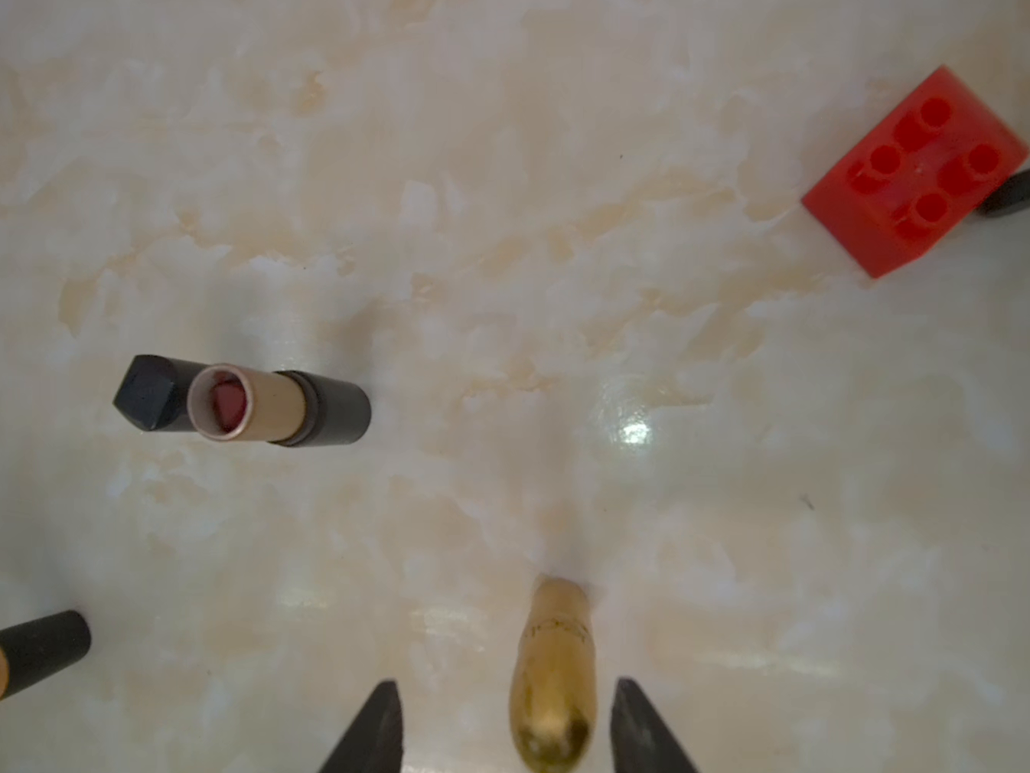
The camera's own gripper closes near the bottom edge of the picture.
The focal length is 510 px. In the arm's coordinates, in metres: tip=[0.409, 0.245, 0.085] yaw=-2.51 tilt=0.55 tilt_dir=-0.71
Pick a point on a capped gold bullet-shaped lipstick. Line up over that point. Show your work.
Capped gold bullet-shaped lipstick: at (553, 683)
Where the gripper would land: (512, 701)
Error right in the picture ≈ 0.008 m
Error up in the picture ≈ 0.003 m
Picture right, in the arm's axes = (cos(yaw), sin(yaw)) = (cos(-2.51), sin(-2.51)) = (-0.807, -0.590)
Picture up, in the arm's axes = (-sin(yaw), cos(yaw)) = (0.590, -0.807)
Move = error right × picture right + error up × picture up = 0.008 × (-0.807, -0.590) + 0.003 × (0.590, -0.807) = (-0.005, -0.007) m
New position = tip + move = (0.409, 0.245) + (-0.005, -0.007) = (0.404, 0.238) m
Distance to move = √((-0.005)² + (-0.007)²) = 0.009 m
Lined up to begin with (within 0.02 m)? 0.009 < 0.02, so yes
